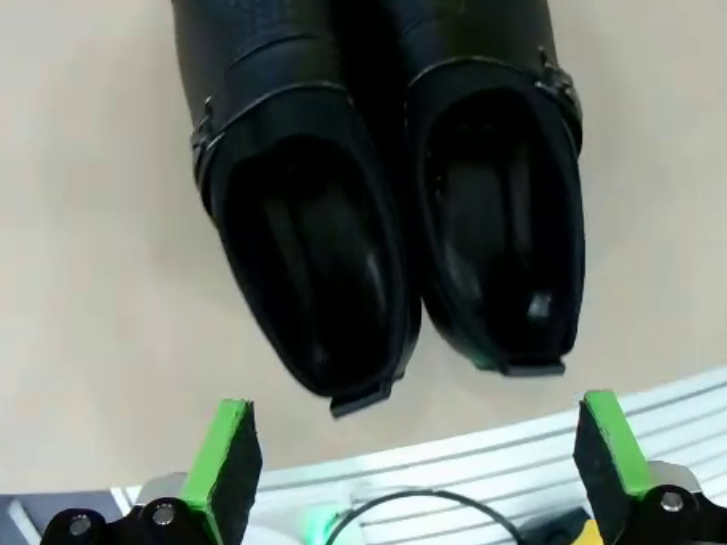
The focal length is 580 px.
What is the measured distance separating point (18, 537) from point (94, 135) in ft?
5.84

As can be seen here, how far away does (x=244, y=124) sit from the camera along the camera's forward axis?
186mm

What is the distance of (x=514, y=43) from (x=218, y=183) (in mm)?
115

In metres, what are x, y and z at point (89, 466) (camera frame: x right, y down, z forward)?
(-0.182, 0.128, 0.339)

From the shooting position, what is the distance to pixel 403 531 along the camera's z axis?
0.52 metres

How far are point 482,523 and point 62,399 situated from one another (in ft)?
1.29

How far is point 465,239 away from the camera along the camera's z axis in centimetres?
20.2

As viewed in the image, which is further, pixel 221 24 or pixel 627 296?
pixel 627 296

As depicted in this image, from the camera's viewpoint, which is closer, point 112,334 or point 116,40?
point 116,40

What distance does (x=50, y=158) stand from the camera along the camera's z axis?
11.11 inches

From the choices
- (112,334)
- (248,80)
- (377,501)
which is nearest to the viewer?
(248,80)

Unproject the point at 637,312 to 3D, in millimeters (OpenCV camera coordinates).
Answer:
(157, 24, 307)

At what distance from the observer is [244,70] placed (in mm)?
193

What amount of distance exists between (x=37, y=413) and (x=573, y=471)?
0.46 metres

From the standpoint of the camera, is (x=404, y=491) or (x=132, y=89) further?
(x=404, y=491)

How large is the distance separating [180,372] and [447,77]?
227 mm

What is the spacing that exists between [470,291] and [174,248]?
168 mm

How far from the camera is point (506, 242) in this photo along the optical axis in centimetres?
20.6

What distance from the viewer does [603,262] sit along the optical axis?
29.9cm

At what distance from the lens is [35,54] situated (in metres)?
0.27

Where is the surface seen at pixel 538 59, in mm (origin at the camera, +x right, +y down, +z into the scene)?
(62, -77, 192)

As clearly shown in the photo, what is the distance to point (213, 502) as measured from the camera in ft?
0.36

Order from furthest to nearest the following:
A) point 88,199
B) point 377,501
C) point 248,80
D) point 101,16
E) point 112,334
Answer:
point 377,501 → point 112,334 → point 88,199 → point 101,16 → point 248,80
